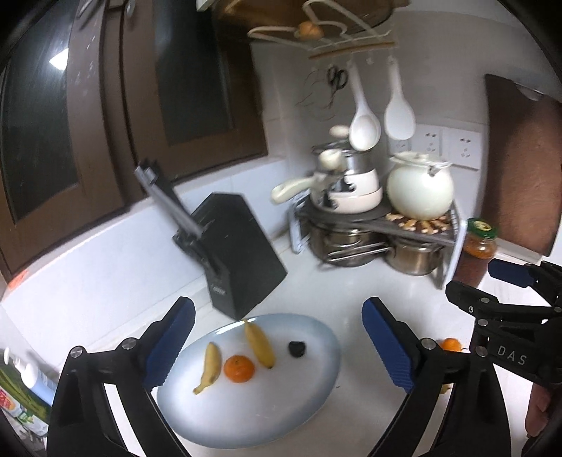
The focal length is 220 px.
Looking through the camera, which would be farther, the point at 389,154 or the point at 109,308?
the point at 389,154

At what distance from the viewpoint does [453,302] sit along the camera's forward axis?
121 millimetres

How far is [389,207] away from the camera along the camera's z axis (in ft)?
1.468

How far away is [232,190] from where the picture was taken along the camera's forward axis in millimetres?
461

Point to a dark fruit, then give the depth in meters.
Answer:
(297, 347), 0.309 meters

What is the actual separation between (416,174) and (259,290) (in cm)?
39.6

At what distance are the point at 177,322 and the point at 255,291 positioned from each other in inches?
13.65

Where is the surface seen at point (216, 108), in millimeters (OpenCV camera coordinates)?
(-152, -317, 444)

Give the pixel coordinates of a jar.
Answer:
[479,242]

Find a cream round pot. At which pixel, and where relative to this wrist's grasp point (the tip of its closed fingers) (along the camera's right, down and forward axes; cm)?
(419, 187), offset (27.6, -13.4, 21.8)

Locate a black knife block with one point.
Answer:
(242,260)

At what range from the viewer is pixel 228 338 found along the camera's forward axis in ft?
1.164

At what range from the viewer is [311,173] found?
629 millimetres

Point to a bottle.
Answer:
(33, 378)

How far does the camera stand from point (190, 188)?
39.6 centimetres

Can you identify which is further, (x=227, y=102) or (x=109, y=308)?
(x=227, y=102)

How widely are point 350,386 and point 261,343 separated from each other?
15.8 cm

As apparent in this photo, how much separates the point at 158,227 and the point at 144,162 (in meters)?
0.138

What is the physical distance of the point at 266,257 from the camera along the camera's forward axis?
1.417 feet

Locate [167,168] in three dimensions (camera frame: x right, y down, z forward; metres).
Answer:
(-0.238, -0.149, 0.399)

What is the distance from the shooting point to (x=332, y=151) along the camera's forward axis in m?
0.296

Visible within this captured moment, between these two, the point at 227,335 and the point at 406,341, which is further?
the point at 227,335

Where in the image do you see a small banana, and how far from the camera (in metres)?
(210, 367), 0.286 metres
